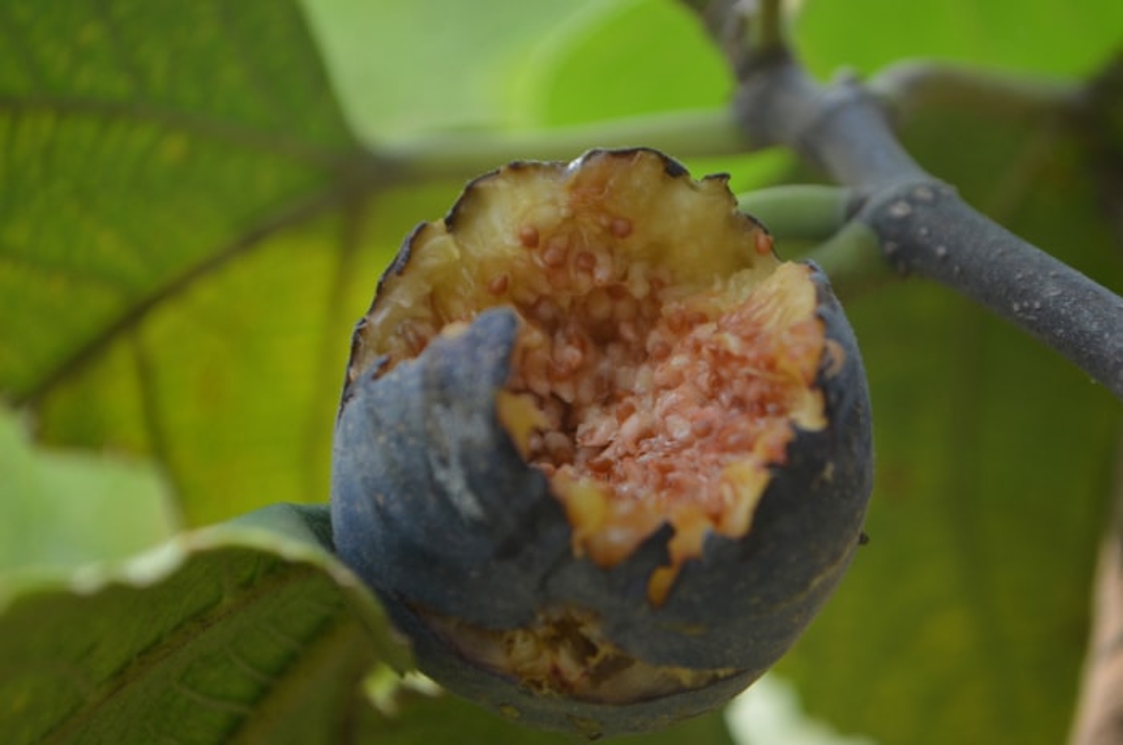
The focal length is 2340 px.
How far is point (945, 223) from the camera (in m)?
0.220
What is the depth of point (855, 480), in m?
0.192
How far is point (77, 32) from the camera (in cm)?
28.7
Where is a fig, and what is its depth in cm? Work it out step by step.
Location: (602, 442)
Endpoints: (597, 153), (602, 731)
Apparent span = √((602 - 597)² + (731 - 153)²) = 578 px
Actual span ≈ 4.8 cm
Distance from the camera = focal length · actual span / apparent span = 2340 · 4.8 / 578 = 19.4 cm
